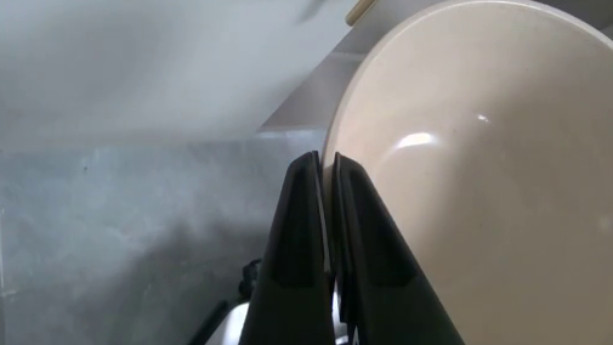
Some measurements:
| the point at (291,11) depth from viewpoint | 13.5 inches |
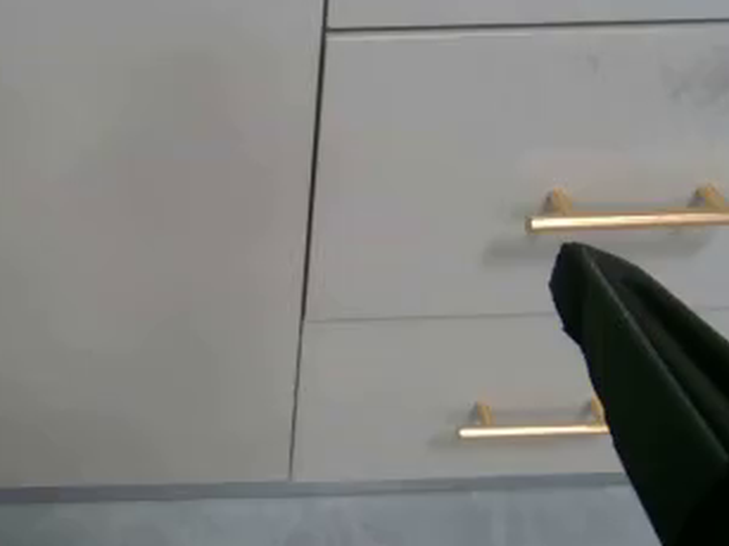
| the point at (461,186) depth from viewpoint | 24.8 inches |
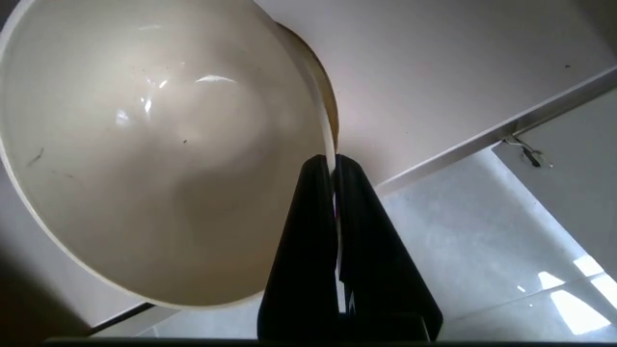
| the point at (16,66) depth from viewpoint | 5.7 inches |
